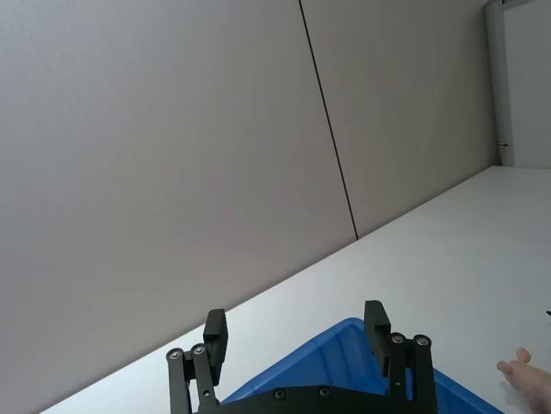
Which object, point (534, 133) or point (533, 374), has more distance to the camera?
point (534, 133)
Please tell me the depth of point (514, 316) as seen from the camera.
approx. 386 millimeters
Estimate the camera's range to point (480, 348).
approx. 360 millimeters
Tell me the distance between the camera and point (331, 119).
approx. 606 millimeters
Please verify whether the lens is less than 660 millimeters from point (104, 168). Write 1 for yes and 0 for no.
1
What's the as-the-crow-flies distance from point (480, 348) to point (227, 172)?
approx. 399 millimeters
